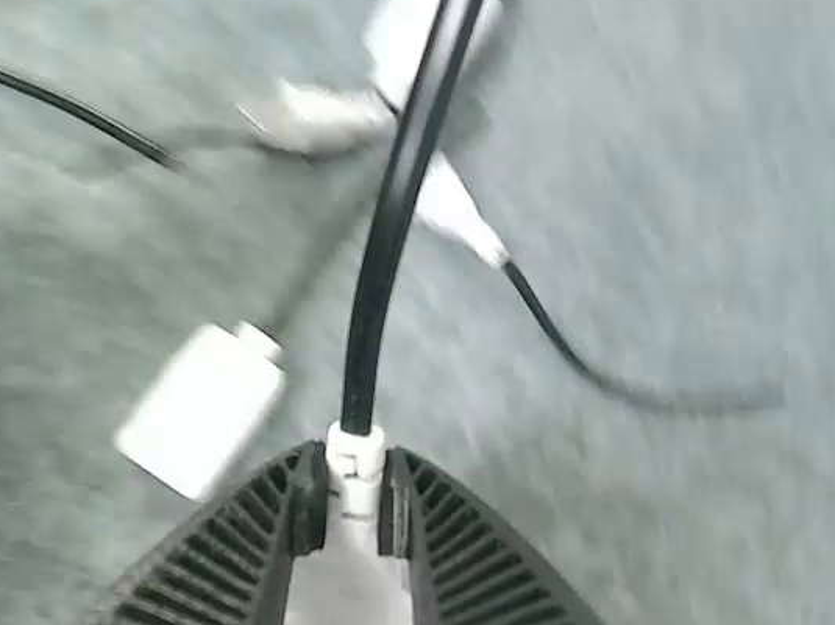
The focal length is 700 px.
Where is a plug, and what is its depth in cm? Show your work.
Position in the image: (220, 385)
Edge pixels: (155, 476), (259, 330)
Apparent size = √((259 − 155)² + (476 − 330)²) = 179 px
Actual size ≈ 5.9 cm
Distance = focal length × actual size / apparent size = 700 × 5.9 / 179 = 23.1 cm
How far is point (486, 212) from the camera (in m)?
0.277
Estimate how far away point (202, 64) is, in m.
0.269
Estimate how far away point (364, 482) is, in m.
0.122
